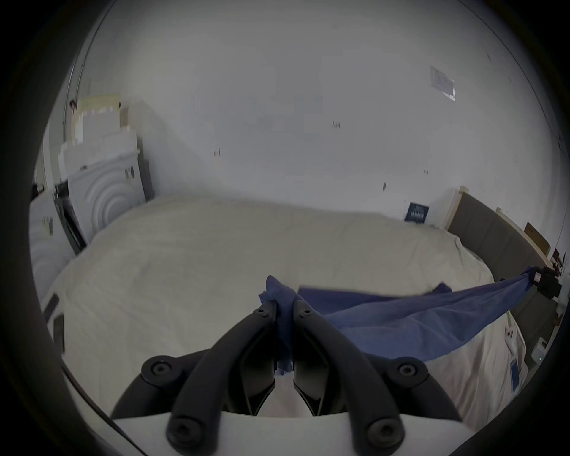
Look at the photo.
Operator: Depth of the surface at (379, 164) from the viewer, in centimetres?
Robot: About 79 centimetres.
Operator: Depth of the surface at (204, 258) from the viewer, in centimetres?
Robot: About 48 centimetres.
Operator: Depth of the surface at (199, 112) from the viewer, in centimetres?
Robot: About 75 centimetres.
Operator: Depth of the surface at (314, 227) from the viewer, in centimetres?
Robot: About 71 centimetres.
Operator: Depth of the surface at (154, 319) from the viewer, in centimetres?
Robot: About 28 centimetres.
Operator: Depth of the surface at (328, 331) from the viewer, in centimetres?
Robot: About 7 centimetres.
